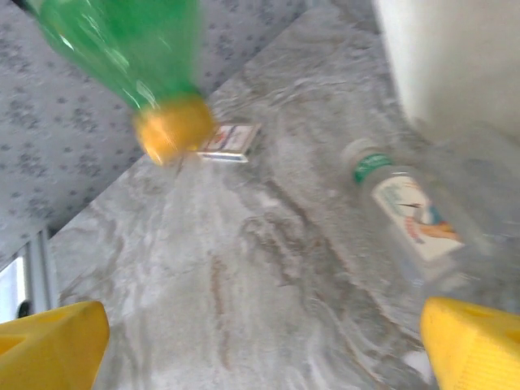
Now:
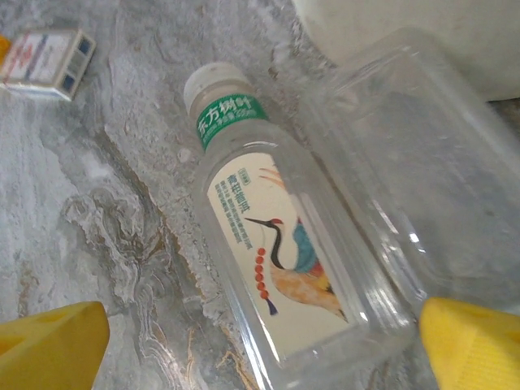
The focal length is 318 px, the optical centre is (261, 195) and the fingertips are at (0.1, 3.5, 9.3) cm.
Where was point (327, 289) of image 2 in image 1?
[451, 231]
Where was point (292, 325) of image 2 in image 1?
[433, 247]
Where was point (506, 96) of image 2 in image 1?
out of view
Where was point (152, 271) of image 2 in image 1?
[312, 259]
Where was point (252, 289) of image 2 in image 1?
[406, 234]
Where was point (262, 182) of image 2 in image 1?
[406, 188]
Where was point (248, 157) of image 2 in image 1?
[396, 178]
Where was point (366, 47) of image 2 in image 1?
[455, 131]
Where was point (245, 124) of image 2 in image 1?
[388, 166]
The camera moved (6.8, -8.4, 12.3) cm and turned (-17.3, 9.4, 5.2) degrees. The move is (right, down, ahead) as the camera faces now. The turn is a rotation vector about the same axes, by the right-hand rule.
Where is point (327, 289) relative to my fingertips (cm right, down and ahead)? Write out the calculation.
Same point in image 1: (451, 231)
Lens distortion: small
Corrected for the turn = (451, 231) rotated by (17.3, -9.4, -5.2) degrees = (387, 121)
Parallax in y = 121 − 289 = -168 px
Pixels from centre = 121 − 195 = -74 px
Depth = (focal length × move down − pixels from centre × move ahead) ÷ parallax = (318 × (-8.4) − (-74) × 12.3) ÷ (-168) = (-2671.2 − (-910.2)) ÷ (-168) = -1761 ÷ (-168) = 10.5 cm
Right of the camera = (x − centre x) × depth ÷ focal length = (327 − 261) × 10.5 ÷ 318 = 2.2 cm
Down from the camera = (y − centre y) × depth ÷ focal length = (289 − 195) × 10.5 ÷ 318 = 3.1 cm
Offset = (right, down, depth) − fingertips = (2.2, 3.1, 10.5) − (0.1, 3.5, 9.3) = (2.1, -0.4, 1.2) cm
Is that point where the fingertips would close? maybe
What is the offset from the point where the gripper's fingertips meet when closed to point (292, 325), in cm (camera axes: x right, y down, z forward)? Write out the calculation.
Same point in image 1: (433, 247)
Lens distortion: small
Corrected for the turn = (433, 247) rotated by (17.3, -9.4, -5.2) degrees = (370, 137)
Parallax in y = 137 − 325 = -188 px
Pixels from centre = 137 − 195 = -58 px
Depth = (focal length × move down − pixels from centre × move ahead) ÷ parallax = (318 × (-8.4) − (-58) × 12.3) ÷ (-188) = (-2671.2 − (-713.4)) ÷ (-188) = -1957.8 ÷ (-188) = 10.4 cm
Right of the camera = (x − centre x) × depth ÷ focal length = (292 − 261) × 10.4 ÷ 318 = 1.0 cm
Down from the camera = (y − centre y) × depth ÷ focal length = (325 − 195) × 10.4 ÷ 318 = 4.3 cm
Offset = (right, down, depth) − fingertips = (1.0, 4.3, 10.4) − (0.1, 3.5, 9.3) = (0.9, 0.8, 1.1) cm
Is that point where the fingertips would close? maybe
